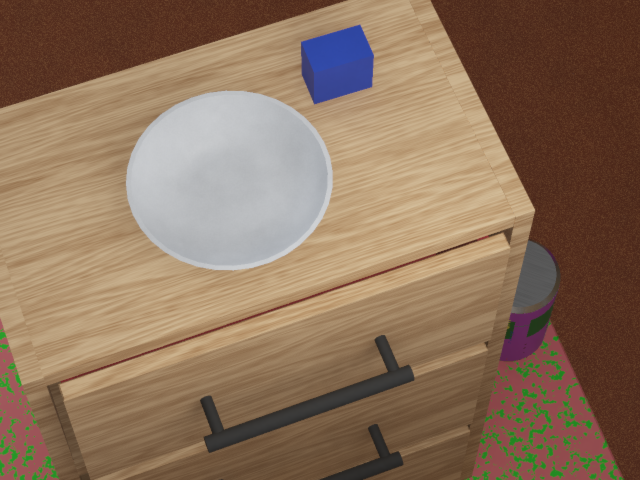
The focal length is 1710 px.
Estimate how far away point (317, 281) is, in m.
1.040
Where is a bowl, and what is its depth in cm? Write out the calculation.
Pixel: (229, 180)
Endpoints: (126, 180), (332, 180)
Apparent span = 332 - 126 = 206 px
Real span ≈ 12.6 cm
Depth = focal length * real span / apparent span = 1710 * 12.6 / 206 = 104.6 cm
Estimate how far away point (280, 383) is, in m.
1.120
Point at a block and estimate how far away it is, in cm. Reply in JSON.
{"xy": [337, 64], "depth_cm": 106.8}
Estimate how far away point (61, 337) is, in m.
1.022
